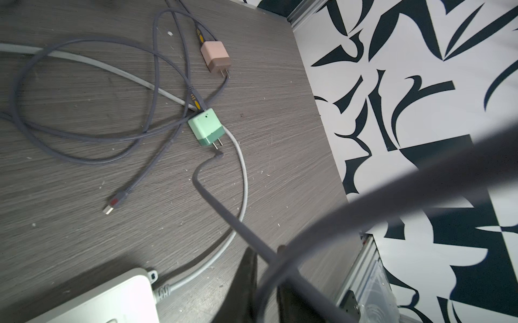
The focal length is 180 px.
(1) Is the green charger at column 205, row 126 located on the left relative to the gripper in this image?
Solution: Yes
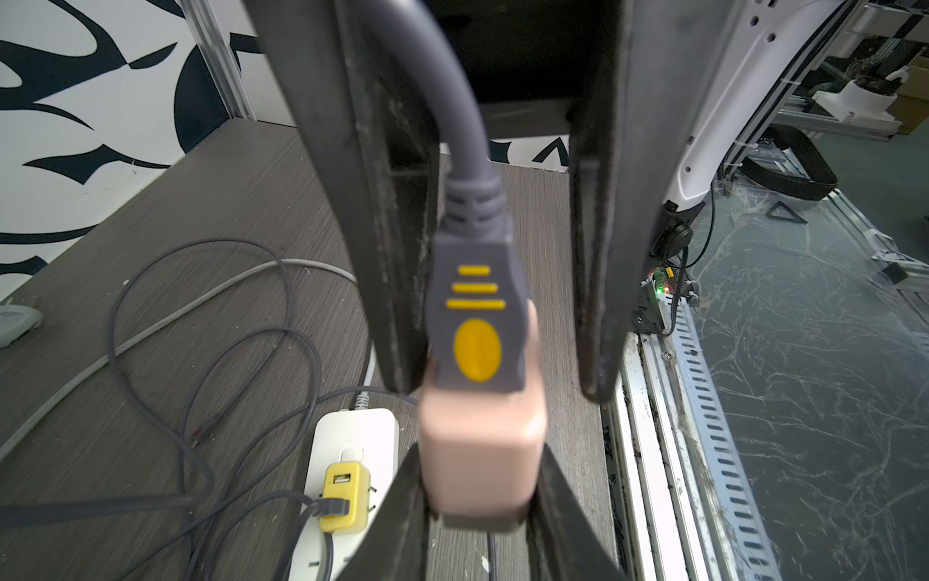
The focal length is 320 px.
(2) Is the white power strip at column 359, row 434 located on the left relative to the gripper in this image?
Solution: Yes
